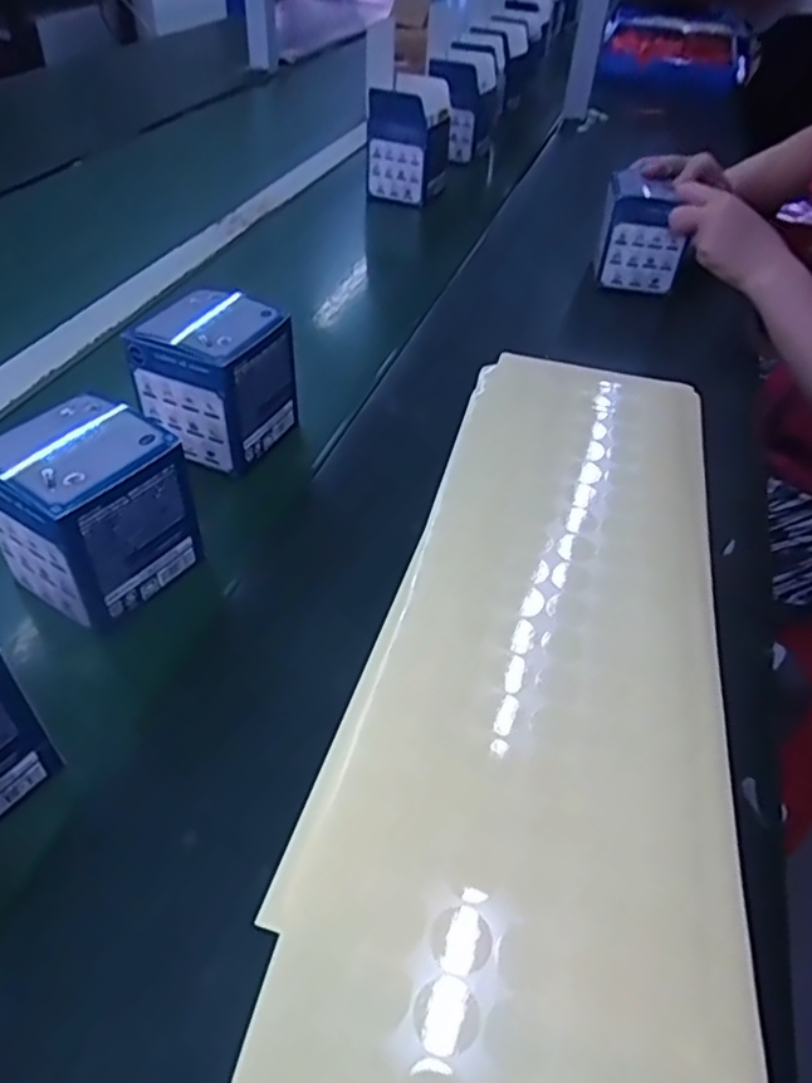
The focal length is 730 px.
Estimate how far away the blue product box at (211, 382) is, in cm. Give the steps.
Edge pixels: (212, 289), (212, 470)
Actual size ≈ 12.8 cm
Size in the image = 470 − 289 = 181 px
Distance from the camera = focal length × actual size ÷ size in the image = 730 × 12.8 ÷ 181 = 51.6 cm
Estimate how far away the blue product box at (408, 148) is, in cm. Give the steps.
Edge pixels: (410, 74), (410, 206)
Actual size ≈ 16.7 cm
Size in the image = 206 − 74 = 132 px
Distance from the camera = focal length × actual size ÷ size in the image = 730 × 16.7 ÷ 132 = 92.4 cm
